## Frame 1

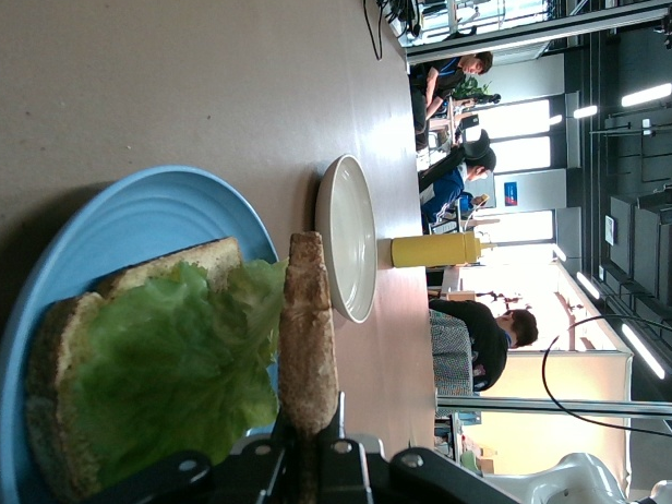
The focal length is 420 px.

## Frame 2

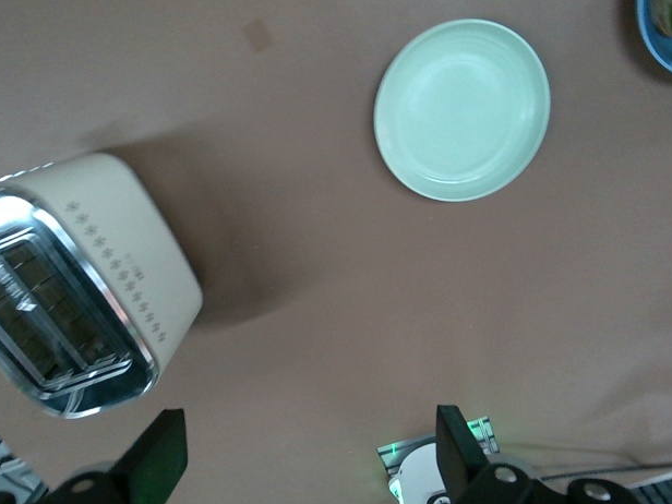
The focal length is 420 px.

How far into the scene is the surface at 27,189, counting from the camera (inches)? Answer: 14.6 in.
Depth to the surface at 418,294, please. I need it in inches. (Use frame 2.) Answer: 23.6 in.
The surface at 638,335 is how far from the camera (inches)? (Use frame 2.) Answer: 24.4 in.
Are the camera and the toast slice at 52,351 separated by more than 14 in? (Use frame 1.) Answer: No.
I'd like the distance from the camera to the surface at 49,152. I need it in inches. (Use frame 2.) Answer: 20.8 in.
